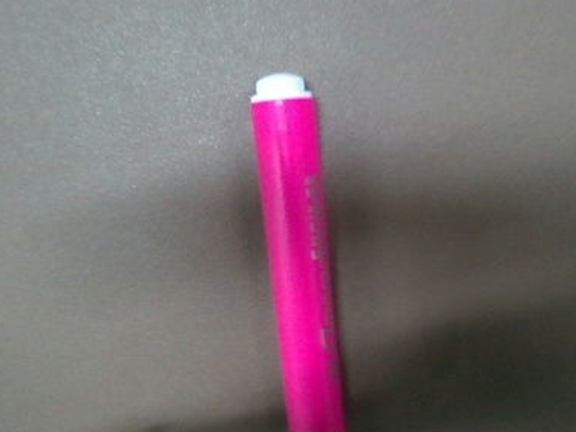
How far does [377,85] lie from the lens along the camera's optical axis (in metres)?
0.149

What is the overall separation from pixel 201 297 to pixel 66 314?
37 mm

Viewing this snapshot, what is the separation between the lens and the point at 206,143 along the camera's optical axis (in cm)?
15.4

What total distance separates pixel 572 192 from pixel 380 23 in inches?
2.59

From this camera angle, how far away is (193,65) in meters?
0.150

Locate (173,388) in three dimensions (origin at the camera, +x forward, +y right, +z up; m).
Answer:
(0.166, -0.032, -0.048)

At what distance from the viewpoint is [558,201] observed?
0.151m

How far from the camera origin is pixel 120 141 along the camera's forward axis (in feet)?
0.508

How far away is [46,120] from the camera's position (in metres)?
0.155

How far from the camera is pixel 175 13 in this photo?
0.148m

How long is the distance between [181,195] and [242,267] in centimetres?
2.4

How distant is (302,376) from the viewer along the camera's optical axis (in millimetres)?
152

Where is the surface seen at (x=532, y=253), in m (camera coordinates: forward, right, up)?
(0.154, 0.066, -0.010)

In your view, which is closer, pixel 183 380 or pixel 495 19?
pixel 495 19

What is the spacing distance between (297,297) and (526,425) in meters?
0.079

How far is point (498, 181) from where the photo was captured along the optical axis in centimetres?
15.1

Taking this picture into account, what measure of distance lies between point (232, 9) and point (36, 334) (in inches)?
3.94

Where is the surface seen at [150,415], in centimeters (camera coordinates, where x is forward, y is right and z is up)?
(16.8, -3.8, -5.6)

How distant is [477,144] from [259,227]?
0.197 ft
